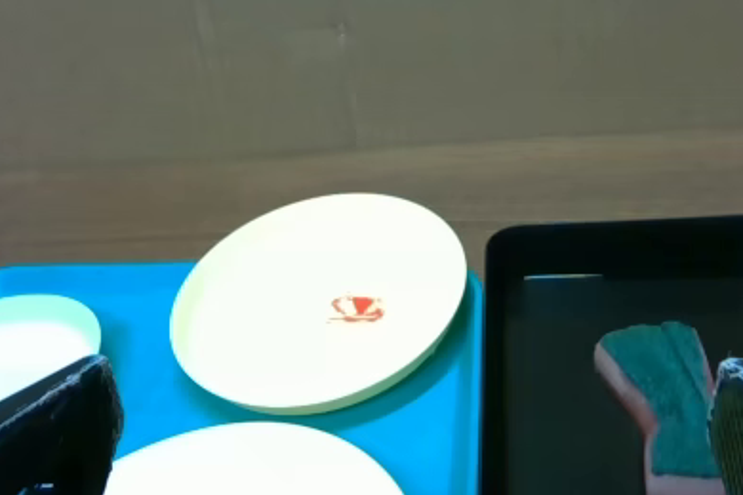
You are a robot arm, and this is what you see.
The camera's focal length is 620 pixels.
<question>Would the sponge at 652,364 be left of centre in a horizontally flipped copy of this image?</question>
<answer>yes</answer>
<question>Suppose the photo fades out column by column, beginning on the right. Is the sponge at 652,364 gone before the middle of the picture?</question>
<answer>yes</answer>
